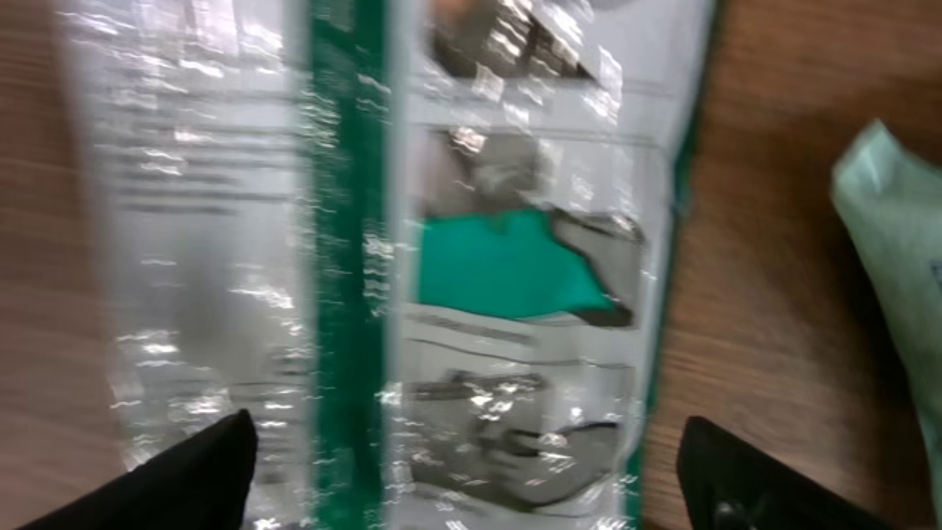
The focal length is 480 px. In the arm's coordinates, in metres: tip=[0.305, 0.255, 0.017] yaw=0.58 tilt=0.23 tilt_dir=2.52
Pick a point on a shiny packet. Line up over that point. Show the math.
Shiny packet: at (486, 265)
Spot straight below the gripper: (475, 377)
Gap right in the image ≈ 0.003 m
Gap up in the image ≈ 0.029 m
Image right, in the arm's axes = (cos(yaw), sin(yaw)) = (cos(0.58), sin(0.58)) = (0.836, 0.548)
Image up, in the arm's axes = (-sin(yaw), cos(yaw)) = (-0.548, 0.836)
Move = gap right × image right + gap up × image up = 0.003 × (0.836, 0.548) + 0.029 × (-0.548, 0.836) = (-0.013, 0.026) m
New position = tip + move = (0.305, 0.255) + (-0.013, 0.026) = (0.292, 0.281) m
Distance to move = √((-0.013)² + 0.026²) = 0.029 m
Lined up to begin with (within 0.02 m)? 0.029 ≥ 0.02, so no
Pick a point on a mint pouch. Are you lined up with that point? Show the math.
Mint pouch: at (898, 221)
Spot straight below the gripper: (475, 377)
Gap right in the image ≈ 0.075 m
Gap up in the image ≈ 0.044 m
Image right, in the arm's axes = (cos(yaw), sin(yaw)) = (cos(0.58), sin(0.58)) = (0.836, 0.548)
Image up, in the arm's axes = (-sin(yaw), cos(yaw)) = (-0.548, 0.836)
Move = gap right × image right + gap up × image up = 0.075 × (0.836, 0.548) + 0.044 × (-0.548, 0.836) = (0.039, 0.078) m
New position = tip + move = (0.305, 0.255) + (0.039, 0.078) = (0.344, 0.333) m
Distance to move = √(0.039² + 0.078²) = 0.087 m
Lined up (within 0.02 m)? 0.087 ≥ 0.02, so no
